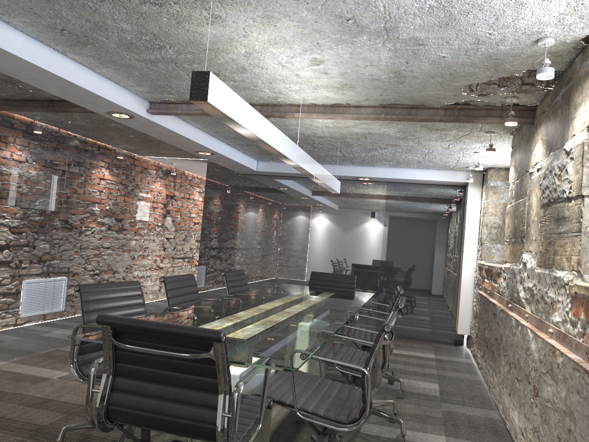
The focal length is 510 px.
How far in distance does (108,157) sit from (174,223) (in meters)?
1.63

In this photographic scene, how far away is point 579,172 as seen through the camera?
2.23m

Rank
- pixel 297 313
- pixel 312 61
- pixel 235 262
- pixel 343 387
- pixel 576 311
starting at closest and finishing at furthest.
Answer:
pixel 576 311
pixel 343 387
pixel 312 61
pixel 297 313
pixel 235 262

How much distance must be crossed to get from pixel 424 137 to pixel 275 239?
10.2 ft

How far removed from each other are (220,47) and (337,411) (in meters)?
1.94

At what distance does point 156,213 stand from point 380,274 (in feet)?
9.68

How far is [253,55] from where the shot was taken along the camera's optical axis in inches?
112

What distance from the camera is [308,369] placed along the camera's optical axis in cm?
395

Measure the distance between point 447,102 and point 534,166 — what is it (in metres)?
0.69

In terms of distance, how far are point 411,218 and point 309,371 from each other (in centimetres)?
327

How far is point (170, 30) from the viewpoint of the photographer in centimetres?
258

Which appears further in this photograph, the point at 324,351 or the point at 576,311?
the point at 324,351

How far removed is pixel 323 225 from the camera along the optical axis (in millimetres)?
6949

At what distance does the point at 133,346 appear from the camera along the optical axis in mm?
1721

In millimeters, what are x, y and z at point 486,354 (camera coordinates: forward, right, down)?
(4623, 1744, 1207)

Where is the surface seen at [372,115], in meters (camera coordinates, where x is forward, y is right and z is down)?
(3.63, 0.55, -0.75)

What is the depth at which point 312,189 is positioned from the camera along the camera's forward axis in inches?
276

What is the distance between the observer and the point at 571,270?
7.52ft

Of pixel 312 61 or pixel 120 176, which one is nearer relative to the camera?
pixel 312 61

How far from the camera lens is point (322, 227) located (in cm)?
695

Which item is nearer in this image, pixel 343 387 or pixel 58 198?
pixel 343 387

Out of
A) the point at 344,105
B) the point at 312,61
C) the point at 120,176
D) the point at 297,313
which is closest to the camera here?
the point at 312,61

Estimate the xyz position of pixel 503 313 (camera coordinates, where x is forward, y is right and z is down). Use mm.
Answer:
(3944, 1612, 714)
